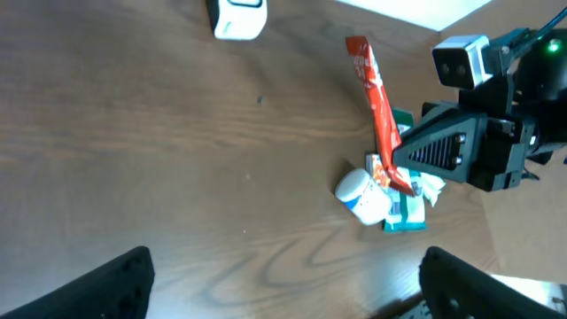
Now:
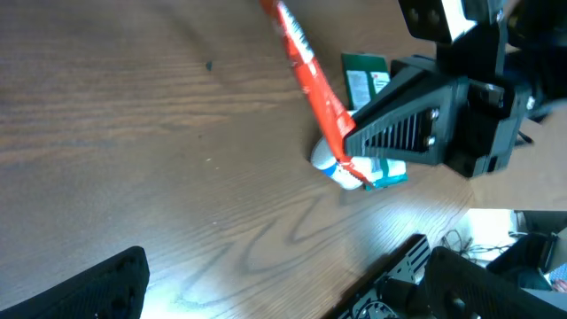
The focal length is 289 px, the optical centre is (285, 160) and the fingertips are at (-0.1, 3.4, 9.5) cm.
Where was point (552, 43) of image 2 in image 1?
[544, 97]
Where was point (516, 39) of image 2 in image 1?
[516, 95]
